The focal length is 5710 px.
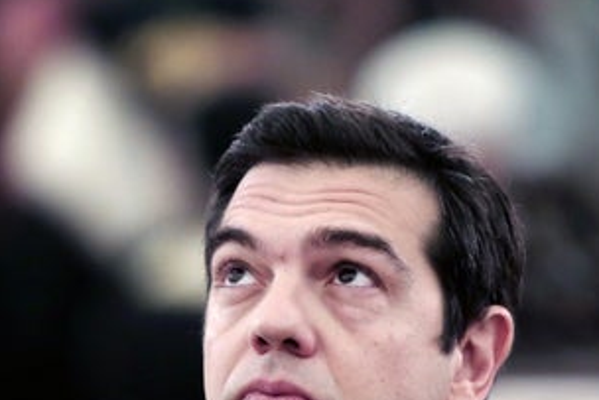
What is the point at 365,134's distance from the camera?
6334 millimetres

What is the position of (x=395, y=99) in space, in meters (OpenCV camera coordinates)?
(0.33, -0.34, 19.52)

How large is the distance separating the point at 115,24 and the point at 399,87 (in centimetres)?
101

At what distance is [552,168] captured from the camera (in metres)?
20.0

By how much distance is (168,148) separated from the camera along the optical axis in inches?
771

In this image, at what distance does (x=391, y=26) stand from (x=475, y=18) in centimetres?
32

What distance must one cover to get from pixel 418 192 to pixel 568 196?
44.5 feet

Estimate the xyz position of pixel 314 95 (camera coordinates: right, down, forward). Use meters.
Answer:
(0.02, -0.13, 6.85)

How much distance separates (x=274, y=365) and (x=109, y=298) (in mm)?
13541

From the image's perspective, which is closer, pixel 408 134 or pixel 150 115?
pixel 408 134

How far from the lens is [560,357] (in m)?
18.6

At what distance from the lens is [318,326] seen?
6108 mm

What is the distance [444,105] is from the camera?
1991cm

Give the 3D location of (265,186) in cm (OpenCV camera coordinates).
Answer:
(-4, -2, 629)

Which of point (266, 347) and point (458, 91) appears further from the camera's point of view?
point (458, 91)

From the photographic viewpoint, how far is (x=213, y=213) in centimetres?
647

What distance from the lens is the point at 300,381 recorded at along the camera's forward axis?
239 inches

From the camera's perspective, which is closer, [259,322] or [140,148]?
[259,322]

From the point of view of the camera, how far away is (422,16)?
65.0ft

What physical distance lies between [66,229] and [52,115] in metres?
0.40

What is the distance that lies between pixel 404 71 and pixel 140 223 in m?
1.05
